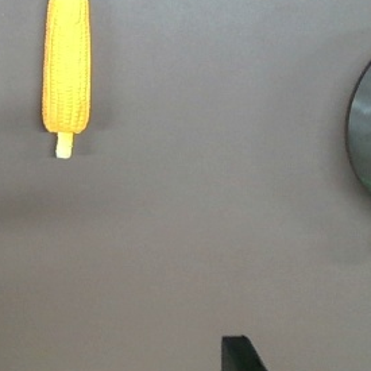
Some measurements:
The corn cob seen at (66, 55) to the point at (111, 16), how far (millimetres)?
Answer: about 73 millimeters
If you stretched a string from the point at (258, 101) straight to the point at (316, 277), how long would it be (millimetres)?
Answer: about 229 millimeters
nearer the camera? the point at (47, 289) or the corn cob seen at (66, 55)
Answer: the corn cob seen at (66, 55)
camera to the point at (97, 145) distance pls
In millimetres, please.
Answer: about 575 millimeters
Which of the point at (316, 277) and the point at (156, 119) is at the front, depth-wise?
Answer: the point at (156, 119)
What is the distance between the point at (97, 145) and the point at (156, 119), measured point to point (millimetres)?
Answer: about 72 millimeters
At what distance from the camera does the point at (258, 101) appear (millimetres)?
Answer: about 590 millimeters
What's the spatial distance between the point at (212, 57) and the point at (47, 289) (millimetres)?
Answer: about 330 millimeters
